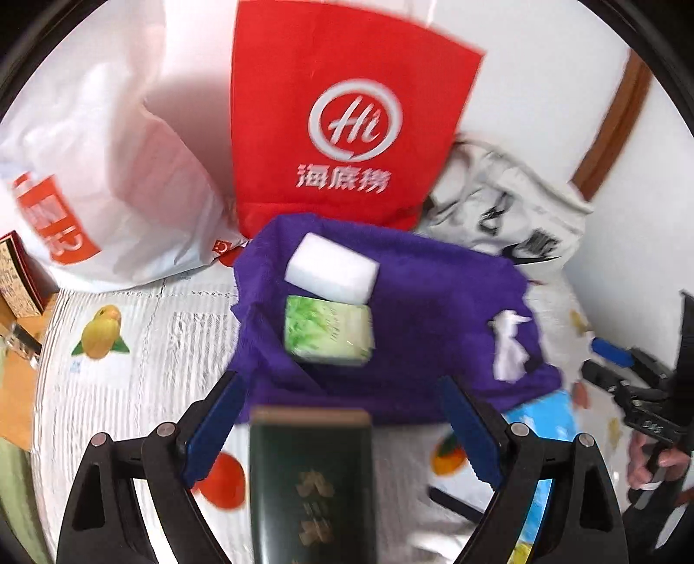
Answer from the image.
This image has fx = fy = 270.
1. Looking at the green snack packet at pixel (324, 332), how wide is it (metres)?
About 0.054 metres across.
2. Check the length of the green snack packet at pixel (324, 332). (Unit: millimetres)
Estimated 77 millimetres.
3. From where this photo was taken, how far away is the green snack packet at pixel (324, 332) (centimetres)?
Approximately 22.2 centimetres.
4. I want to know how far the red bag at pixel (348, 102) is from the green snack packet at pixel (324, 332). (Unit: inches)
Roughly 8.0 inches.
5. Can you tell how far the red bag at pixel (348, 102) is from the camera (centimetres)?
18.6 centimetres, roughly.
